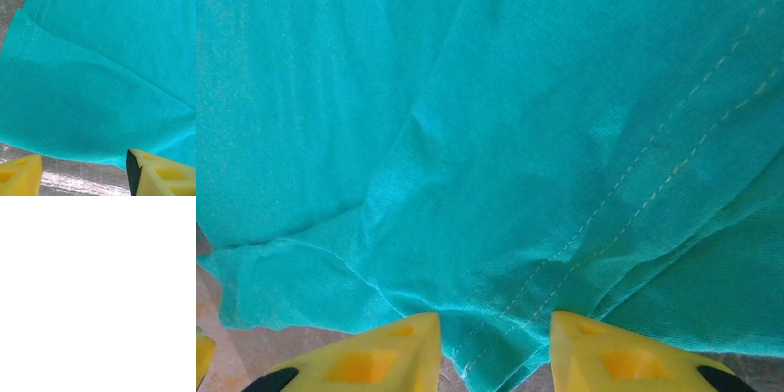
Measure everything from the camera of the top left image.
how much further forward from fingertips to the sleeve seen at (76,110)
Measure in inches.
2 inches

